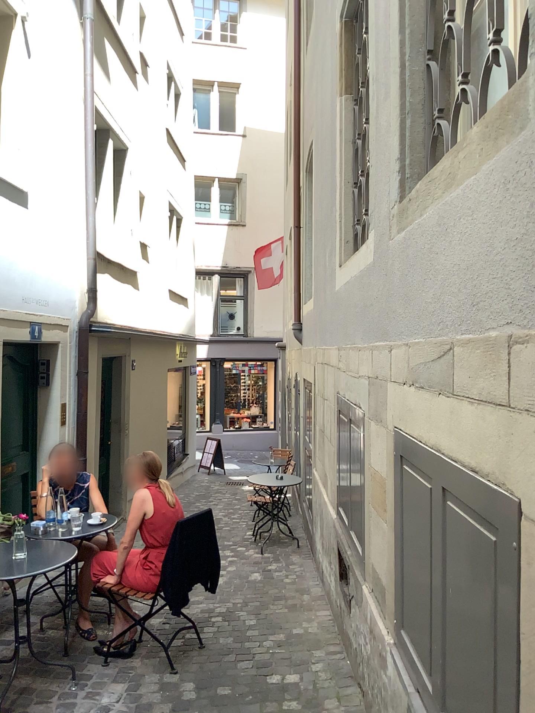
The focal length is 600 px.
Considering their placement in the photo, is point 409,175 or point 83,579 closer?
point 409,175

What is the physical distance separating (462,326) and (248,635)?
303 cm

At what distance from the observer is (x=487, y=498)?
138 cm

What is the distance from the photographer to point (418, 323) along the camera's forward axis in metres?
2.08

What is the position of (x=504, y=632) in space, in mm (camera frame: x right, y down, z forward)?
(508, 599, 1285)

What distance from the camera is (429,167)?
89.6 inches

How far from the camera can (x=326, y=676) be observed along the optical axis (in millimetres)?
3252

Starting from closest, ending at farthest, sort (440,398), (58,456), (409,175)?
(440,398) < (409,175) < (58,456)

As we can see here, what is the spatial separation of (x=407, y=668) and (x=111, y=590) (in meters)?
2.22

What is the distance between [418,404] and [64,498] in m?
3.03

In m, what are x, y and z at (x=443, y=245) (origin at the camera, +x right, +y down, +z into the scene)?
(0.52, -0.33, 1.79)

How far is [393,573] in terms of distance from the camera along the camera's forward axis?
2.35 m

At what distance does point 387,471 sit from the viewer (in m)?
2.51

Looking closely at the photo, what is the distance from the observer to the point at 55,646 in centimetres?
372

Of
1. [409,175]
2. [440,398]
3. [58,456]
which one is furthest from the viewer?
[58,456]

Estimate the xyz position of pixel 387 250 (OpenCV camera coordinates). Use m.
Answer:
(0.51, -0.45, 2.57)

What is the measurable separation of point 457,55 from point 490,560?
1620 mm

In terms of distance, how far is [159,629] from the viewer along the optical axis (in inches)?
154

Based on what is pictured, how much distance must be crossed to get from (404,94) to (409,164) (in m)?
0.31

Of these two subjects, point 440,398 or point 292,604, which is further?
point 292,604

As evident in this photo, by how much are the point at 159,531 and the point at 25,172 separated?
10.6 feet

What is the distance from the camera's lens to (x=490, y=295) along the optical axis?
140cm

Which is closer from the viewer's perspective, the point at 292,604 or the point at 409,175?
the point at 409,175
